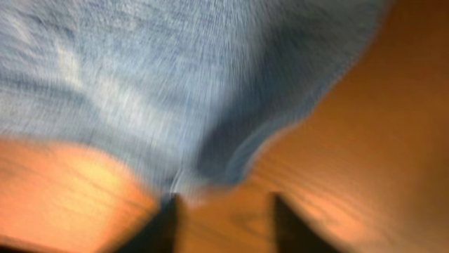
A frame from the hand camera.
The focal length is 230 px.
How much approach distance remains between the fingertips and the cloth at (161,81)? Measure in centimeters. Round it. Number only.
8
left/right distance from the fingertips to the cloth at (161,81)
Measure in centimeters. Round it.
left 4
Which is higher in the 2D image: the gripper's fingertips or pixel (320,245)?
the gripper's fingertips
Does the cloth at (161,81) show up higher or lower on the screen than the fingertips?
higher
